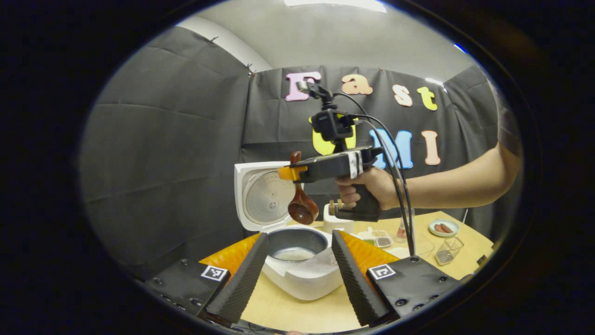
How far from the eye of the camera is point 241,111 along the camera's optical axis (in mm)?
1003

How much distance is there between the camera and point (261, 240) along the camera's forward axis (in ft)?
0.413

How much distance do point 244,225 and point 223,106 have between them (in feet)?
2.869

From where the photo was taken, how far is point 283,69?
3.284 feet

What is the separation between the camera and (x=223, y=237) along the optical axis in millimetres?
794

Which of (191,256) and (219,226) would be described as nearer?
(191,256)

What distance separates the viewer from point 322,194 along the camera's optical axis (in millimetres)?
983

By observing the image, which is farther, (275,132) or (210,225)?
(275,132)

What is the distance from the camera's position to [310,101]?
97.6 cm

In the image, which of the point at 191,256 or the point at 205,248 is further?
the point at 205,248

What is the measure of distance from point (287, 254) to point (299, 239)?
8.2 cm

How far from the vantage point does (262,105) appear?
1.014 metres

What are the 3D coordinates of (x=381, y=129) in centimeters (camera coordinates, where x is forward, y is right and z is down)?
(90.6, 59.1, -33.7)

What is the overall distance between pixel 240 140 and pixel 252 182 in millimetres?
738

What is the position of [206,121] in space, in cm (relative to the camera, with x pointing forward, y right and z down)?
(71.6, -55.5, -33.9)

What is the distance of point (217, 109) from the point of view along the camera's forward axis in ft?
2.559

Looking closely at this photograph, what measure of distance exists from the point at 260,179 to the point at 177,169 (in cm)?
52.0
